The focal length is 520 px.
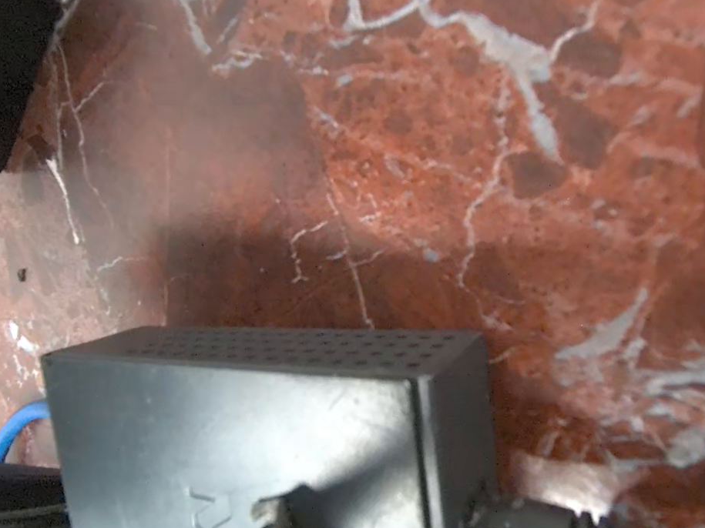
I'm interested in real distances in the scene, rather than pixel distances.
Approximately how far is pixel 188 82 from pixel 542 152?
92 mm

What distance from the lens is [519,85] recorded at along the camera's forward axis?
8.7 cm

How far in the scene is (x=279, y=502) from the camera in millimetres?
98

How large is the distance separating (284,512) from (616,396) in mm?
62

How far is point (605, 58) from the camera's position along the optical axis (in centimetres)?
7.8

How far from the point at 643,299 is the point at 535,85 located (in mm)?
39

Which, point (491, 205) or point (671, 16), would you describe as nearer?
point (671, 16)

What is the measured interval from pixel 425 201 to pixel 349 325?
0.033 metres

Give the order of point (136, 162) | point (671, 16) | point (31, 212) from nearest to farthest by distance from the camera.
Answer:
point (671, 16)
point (136, 162)
point (31, 212)

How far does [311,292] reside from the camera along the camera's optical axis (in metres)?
0.124

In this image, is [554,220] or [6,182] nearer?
[554,220]

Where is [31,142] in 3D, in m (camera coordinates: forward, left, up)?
(0.186, 0.101, 0.037)

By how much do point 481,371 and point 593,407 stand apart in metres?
0.021

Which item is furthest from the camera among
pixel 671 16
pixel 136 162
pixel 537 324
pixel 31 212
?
pixel 31 212

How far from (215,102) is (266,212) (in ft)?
0.094

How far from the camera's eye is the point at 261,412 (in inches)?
3.87

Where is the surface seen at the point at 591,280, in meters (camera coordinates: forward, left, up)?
(0.085, -0.042, -0.003)

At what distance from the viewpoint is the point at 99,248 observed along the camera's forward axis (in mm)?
173

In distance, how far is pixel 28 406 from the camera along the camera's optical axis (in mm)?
209

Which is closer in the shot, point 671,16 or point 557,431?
point 671,16

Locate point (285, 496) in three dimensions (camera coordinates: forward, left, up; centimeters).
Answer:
(9.8, 1.1, -3.9)

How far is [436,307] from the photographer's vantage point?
0.105 metres

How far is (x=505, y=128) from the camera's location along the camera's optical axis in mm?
90
